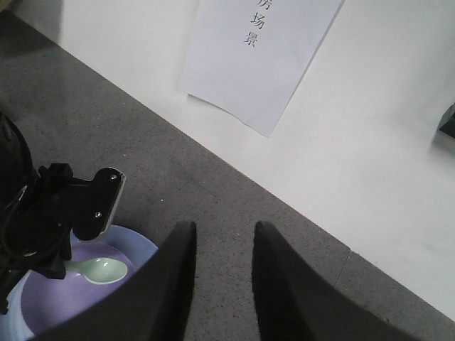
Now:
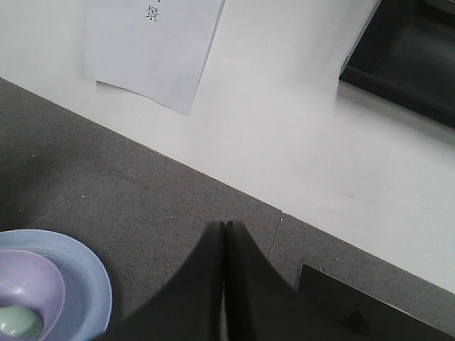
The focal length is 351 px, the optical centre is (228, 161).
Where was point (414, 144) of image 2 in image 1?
out of view
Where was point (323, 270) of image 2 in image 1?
[387, 321]
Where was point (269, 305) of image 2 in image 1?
on the gripper
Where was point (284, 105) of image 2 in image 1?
[370, 143]
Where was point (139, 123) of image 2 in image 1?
[220, 138]
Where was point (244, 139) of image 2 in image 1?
[322, 170]
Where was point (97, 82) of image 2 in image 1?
[189, 95]
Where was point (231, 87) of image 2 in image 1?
[317, 116]
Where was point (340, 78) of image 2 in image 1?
[441, 129]
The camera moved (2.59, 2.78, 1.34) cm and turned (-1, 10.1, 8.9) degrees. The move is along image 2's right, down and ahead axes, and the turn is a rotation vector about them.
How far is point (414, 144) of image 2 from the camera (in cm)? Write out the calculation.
Same point in image 1: out of view, so can't triangulate
Depth: about 56.2 cm
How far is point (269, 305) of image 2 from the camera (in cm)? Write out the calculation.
Same point in image 1: it moves with the camera, so can't triangulate
Depth: about 7.0 cm
